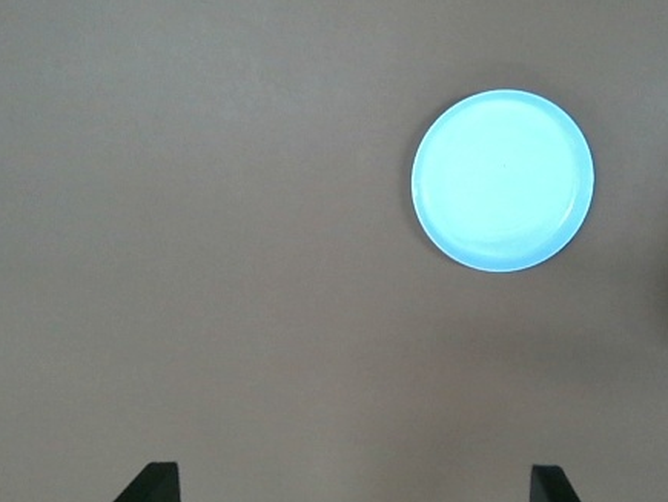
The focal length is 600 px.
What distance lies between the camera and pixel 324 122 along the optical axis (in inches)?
24.97

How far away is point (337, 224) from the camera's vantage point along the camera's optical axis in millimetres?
650

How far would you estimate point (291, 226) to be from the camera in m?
0.658

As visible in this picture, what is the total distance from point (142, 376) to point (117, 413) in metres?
0.058

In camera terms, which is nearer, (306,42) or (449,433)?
(306,42)

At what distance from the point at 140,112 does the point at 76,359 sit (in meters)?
0.297

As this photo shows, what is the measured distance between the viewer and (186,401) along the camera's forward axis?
70.9cm

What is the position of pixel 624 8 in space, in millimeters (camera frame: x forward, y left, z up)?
(573, -289, 242)

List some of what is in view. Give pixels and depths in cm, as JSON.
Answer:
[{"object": "empty light blue plate", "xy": [504, 178], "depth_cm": 61.2}]

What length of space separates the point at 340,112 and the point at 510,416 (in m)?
0.387

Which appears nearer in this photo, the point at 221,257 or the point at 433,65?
the point at 433,65

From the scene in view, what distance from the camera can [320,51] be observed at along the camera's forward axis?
24.55 inches

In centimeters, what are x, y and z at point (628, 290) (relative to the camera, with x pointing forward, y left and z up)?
(61.6, -32.0, -4.3)

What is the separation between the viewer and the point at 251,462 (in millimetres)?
712

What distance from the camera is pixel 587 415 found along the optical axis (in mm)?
644

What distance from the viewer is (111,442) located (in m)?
0.733

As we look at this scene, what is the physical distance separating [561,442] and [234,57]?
556mm

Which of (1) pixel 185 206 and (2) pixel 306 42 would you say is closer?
(2) pixel 306 42
